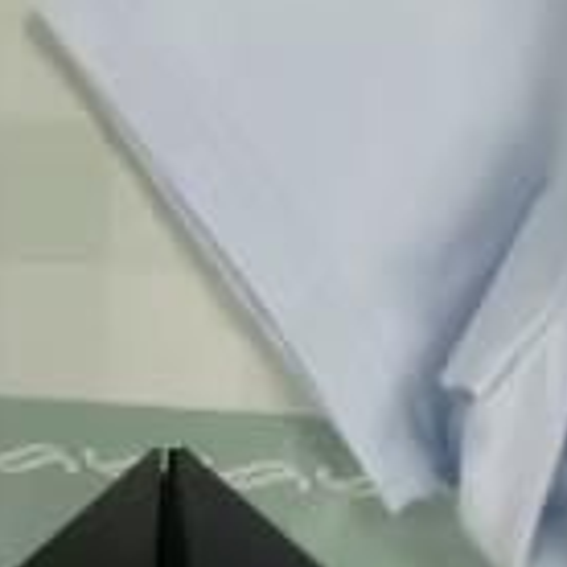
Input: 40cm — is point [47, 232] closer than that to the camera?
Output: Yes
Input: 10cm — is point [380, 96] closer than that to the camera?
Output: No
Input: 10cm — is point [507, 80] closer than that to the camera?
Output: No
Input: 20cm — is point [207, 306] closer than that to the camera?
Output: No
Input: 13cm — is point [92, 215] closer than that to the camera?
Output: No
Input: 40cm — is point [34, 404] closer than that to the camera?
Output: Yes
